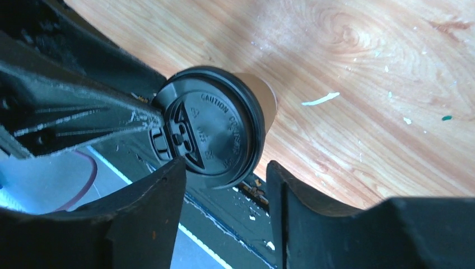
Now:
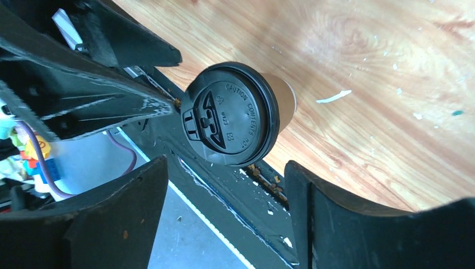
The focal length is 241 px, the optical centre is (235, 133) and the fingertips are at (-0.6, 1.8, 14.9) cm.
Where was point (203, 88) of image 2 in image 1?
[173, 99]
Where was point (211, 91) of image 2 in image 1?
[183, 102]
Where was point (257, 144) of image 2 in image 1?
[244, 161]
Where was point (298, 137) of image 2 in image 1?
[282, 141]
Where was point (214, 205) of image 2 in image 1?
[191, 212]
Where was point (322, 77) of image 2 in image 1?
[308, 77]
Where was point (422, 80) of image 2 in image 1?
[414, 83]
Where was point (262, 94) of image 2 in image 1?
[246, 105]
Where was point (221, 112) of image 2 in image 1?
[196, 126]
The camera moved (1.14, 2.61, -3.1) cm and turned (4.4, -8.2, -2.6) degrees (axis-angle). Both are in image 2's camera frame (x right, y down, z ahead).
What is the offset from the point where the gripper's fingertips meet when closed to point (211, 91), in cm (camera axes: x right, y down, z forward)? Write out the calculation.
Same point in image 1: (183, 102)
Lens distortion: small
With the camera's turn undone = (183, 102) rotated by (-4.4, 8.2, 2.6) degrees = (219, 120)
Disparity in y = 120 - 91 = 29 px
Pixels from centre = 120 - 133 = -13 px
Depth = (focal length · move down - pixels from centre · move ahead) / disparity = (241 · 2.61 - (-13) · (-3.1)) / 29 = (629.01 - 40.3) / 29 = 588.71 / 29 = 20.3 cm
Right of the camera = (x - centre x) · depth / focal length = (211 - 235) · 20.3 / 241 = -2.0 cm
Down from the camera = (y - centre y) · depth / focal length = (91 - 133) · 20.3 / 241 = -3.5 cm
Offset = (right, down, depth) - fingertips = (-2.0, -3.5, 20.3) - (-0.6, 1.8, 14.9) = (-1.4, -5.3, 5.4) cm
Is that point where the fingertips would close? no
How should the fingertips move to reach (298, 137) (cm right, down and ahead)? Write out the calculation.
Same point in image 1: (282, 141)
Lens distortion: small
With the camera's turn undone = (282, 141) rotated by (-4.4, 8.2, 2.6) degrees = (319, 163)
Disparity in y = 163 - 137 = 26 px
Pixels from centre = 163 - 133 = 30 px
Depth = (focal length · move down - pixels from centre · move ahead) / disparity = (241 · 2.61 - 30 · (-3.1)) / 26 = (629.01 - (-93)) / 26 = 722.01 / 26 = 27.8 cm
Right of the camera = (x - centre x) · depth / focal length = (298 - 235) · 27.8 / 241 = 7.3 cm
Down from the camera = (y - centre y) · depth / focal length = (137 - 133) · 27.8 / 241 = 0.5 cm
Offset = (right, down, depth) - fingertips = (7.3, 0.5, 27.8) - (-0.6, 1.8, 14.9) = (7.9, -1.3, 12.9) cm
Is that point where the fingertips would close? no
